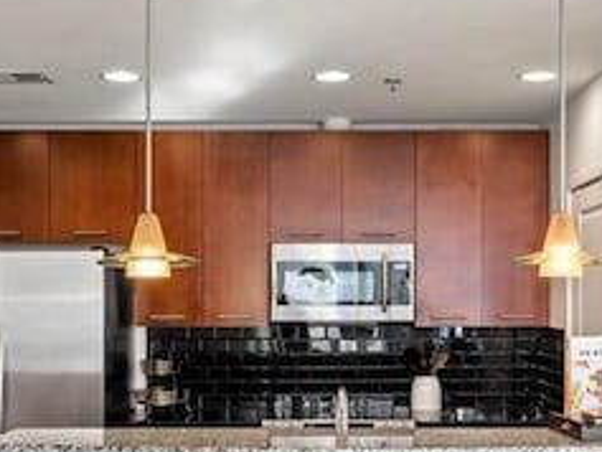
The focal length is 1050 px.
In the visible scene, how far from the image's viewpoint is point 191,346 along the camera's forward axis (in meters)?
5.78

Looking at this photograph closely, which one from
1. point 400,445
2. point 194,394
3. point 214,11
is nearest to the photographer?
point 400,445

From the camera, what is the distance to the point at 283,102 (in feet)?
16.5

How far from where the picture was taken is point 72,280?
4.93m

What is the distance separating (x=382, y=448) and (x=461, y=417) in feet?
9.07

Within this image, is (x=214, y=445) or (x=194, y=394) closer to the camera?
(x=214, y=445)

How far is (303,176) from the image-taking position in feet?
17.9

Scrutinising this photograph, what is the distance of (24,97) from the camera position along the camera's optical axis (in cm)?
488

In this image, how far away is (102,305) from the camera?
4.94 meters

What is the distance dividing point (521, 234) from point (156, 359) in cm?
207

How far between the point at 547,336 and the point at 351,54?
2.20m

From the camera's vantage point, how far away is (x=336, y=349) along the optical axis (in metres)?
5.74

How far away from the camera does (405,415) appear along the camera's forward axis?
5.67 m

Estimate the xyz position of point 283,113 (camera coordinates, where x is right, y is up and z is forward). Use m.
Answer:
(-0.08, 0.56, 5.30)

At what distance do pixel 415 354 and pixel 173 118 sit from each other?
183 cm

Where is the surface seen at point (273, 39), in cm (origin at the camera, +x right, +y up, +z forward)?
(-10, 67, 382)

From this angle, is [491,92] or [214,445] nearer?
[214,445]

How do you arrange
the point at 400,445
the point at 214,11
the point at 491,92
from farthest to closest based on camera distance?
the point at 491,92, the point at 214,11, the point at 400,445

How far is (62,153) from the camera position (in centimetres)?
552

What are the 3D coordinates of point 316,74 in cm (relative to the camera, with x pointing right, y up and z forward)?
(7, 63, 443)

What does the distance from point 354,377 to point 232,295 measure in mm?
863

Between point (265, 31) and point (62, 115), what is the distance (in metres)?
1.95
